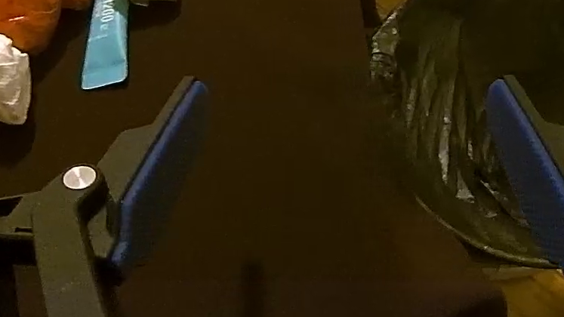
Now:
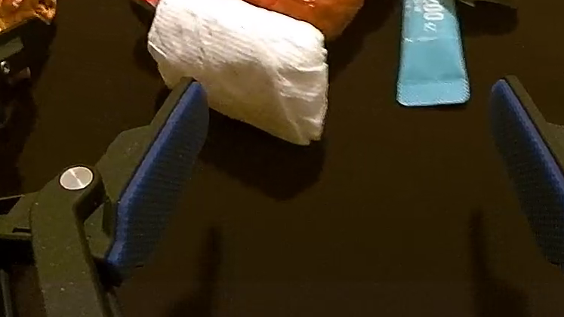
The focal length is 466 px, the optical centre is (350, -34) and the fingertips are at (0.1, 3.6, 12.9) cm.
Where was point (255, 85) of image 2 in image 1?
out of view
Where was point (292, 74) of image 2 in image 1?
out of view
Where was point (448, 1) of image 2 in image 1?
[121, 5]
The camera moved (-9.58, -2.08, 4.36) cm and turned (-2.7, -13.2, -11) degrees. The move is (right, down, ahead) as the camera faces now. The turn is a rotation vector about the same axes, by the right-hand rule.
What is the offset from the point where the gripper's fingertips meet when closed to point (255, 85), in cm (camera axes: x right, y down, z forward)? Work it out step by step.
In image 1: out of view, so can't triangulate
Depth ≈ 12.5 cm
Right of the camera ≈ -2.7 cm
Down from the camera ≈ 3.3 cm
From the fingertips = (right, down, depth) − fingertips = (-2.7, 3.3, 12.5) − (0.1, 3.6, 12.9) = (-2.8, -0.3, -0.4) cm
Between the fingers? maybe
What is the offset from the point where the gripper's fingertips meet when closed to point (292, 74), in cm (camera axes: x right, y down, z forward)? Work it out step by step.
In image 1: out of view, so can't triangulate
Depth ≈ 12.3 cm
Right of the camera = (x − centre x) × depth / focal length = (292 − 350) × 12.3 / 466 = -1.5 cm
Down from the camera = (y − centre y) × depth / focal length = (74 − (-34)) × 12.3 / 466 = 2.9 cm
From the fingertips = (right, down, depth) − fingertips = (-1.5, 2.9, 12.3) − (0.1, 3.6, 12.9) = (-1.6, -0.7, -0.6) cm
Between the fingers? yes
